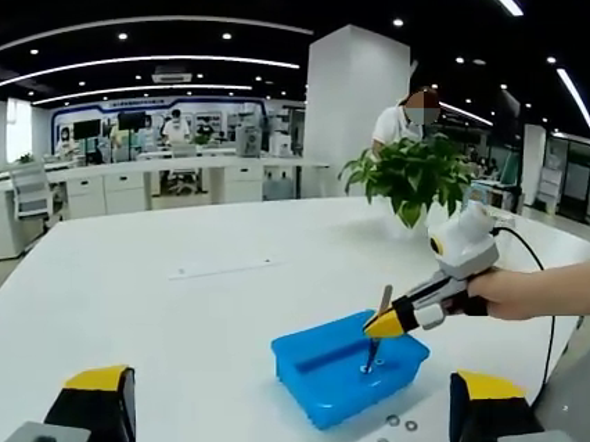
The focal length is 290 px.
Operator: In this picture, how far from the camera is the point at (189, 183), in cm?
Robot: 464.9 cm
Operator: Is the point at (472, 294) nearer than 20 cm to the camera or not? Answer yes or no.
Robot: no
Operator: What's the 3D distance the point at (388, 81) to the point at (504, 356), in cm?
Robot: 321.1 cm
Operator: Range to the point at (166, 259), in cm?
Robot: 63.9 cm
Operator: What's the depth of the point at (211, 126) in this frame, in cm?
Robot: 519.3 cm
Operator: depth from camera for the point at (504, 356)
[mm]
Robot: 341 mm
